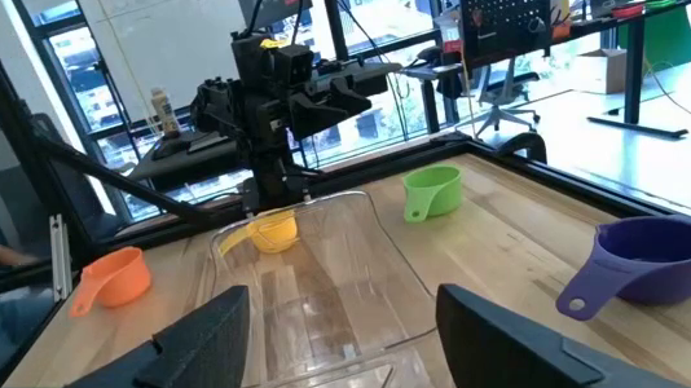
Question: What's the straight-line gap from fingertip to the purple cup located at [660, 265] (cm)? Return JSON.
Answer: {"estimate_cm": 31.9}

